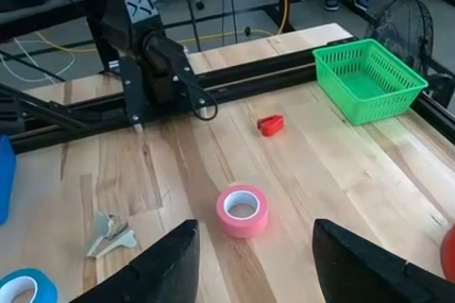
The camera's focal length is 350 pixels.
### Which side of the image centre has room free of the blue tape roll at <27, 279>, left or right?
right

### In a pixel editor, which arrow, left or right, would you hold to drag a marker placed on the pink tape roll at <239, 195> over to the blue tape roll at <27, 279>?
left

